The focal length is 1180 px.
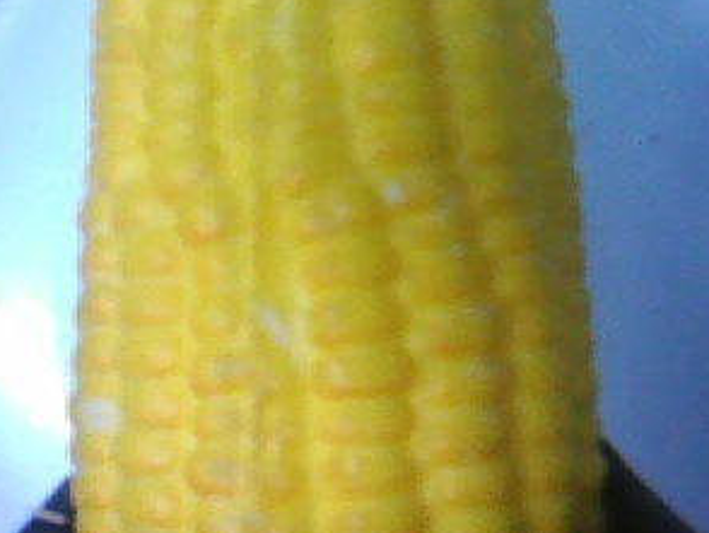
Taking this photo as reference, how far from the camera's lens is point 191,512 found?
0.276 ft

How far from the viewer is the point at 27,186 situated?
178 millimetres

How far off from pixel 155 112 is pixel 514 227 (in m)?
0.029

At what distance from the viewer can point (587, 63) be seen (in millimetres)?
171

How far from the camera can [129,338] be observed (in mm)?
88

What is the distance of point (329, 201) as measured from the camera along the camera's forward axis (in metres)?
0.085

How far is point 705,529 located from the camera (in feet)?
0.540

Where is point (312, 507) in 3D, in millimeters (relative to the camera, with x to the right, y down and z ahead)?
(-3, 17, 82)

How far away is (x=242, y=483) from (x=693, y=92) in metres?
0.110

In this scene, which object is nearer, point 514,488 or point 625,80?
point 514,488

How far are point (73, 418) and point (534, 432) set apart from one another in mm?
36

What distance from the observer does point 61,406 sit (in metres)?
0.176

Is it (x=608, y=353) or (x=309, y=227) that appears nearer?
(x=309, y=227)

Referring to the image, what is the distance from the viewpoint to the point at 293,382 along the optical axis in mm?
83

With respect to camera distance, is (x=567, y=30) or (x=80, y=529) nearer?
(x=80, y=529)

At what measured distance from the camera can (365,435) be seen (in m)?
0.083

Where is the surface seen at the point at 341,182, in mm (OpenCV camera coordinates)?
(-1, -6, 86)

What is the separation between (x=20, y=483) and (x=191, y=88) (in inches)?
4.14

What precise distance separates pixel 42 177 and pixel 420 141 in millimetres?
105

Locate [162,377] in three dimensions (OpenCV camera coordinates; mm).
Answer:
(-14, 8, 86)
